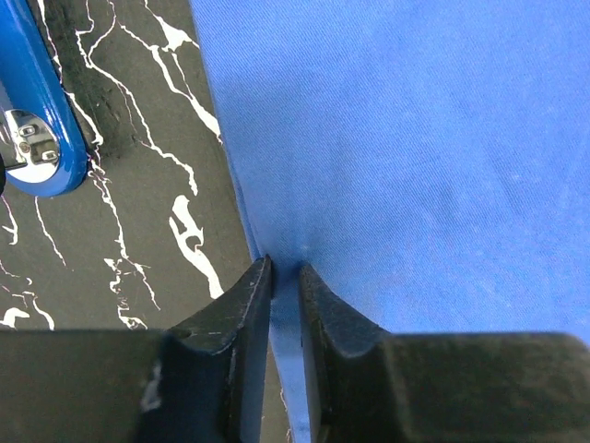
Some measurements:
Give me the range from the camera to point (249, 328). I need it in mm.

80 mm from the camera.

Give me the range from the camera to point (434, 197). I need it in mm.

129 mm from the camera.

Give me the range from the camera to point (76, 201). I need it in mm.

156 mm from the camera.

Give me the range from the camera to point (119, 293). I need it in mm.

169 mm from the camera.

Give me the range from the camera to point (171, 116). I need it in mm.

140 mm from the camera.

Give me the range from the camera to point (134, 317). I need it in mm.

173 mm from the camera.

